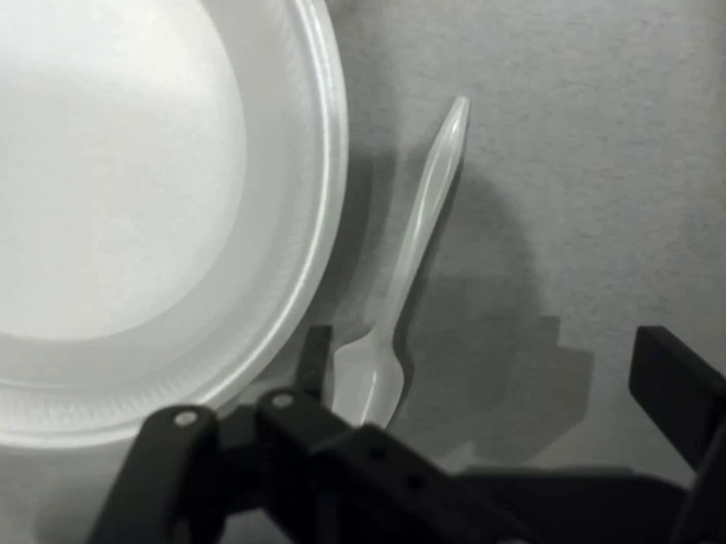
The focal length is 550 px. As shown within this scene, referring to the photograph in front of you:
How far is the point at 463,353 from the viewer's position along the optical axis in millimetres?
204

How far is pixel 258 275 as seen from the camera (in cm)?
18.4

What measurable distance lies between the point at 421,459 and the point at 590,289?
12.6 centimetres

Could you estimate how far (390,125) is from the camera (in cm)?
17.9

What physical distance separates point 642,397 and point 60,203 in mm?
195

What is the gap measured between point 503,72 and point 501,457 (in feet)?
0.472

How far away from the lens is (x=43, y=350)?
0.207 metres

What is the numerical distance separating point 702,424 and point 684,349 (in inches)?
0.78

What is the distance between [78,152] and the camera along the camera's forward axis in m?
0.188

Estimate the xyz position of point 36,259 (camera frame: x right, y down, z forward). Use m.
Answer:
(-0.116, -0.004, 0.201)

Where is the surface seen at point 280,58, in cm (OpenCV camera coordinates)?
(-2.4, -6.3, 16.5)

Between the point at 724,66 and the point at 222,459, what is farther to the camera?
the point at 724,66

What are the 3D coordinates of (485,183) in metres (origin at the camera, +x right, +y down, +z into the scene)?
(0.041, -0.030, 0.184)

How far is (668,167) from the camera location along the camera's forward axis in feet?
0.587

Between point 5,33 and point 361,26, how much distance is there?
0.367 ft

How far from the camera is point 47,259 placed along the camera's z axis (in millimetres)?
200

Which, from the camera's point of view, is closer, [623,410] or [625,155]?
[625,155]

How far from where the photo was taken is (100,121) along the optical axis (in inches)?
7.24

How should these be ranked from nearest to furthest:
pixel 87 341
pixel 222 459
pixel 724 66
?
pixel 222 459 < pixel 724 66 < pixel 87 341

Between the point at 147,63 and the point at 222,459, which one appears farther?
the point at 147,63

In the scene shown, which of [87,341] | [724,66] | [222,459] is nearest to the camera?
[222,459]

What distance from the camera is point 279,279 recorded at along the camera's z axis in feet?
0.594

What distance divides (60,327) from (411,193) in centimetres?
13.8
